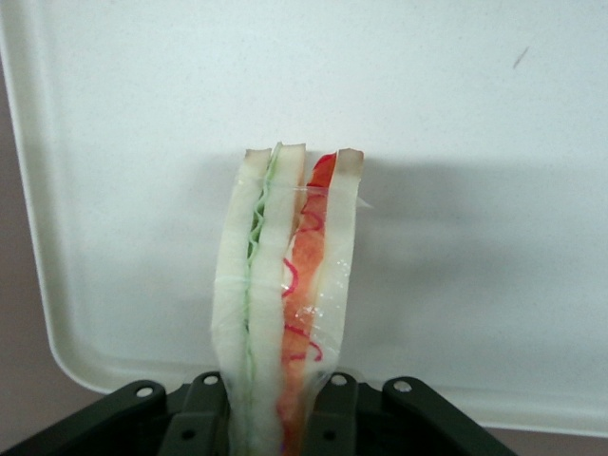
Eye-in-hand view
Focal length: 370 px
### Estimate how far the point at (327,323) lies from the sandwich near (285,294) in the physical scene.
Just about 0.6 inches.

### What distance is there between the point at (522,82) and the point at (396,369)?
About 6.8 inches.

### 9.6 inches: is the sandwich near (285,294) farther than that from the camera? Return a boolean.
false

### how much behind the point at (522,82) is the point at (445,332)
Approximately 1.7 inches.

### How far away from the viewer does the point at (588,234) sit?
Close to 7.8 inches.

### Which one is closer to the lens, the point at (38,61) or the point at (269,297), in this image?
Should be the point at (269,297).

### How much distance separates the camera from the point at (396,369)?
Maybe 9.0 inches.

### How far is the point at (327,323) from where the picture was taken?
The camera is 4.4 inches from the point at (327,323).

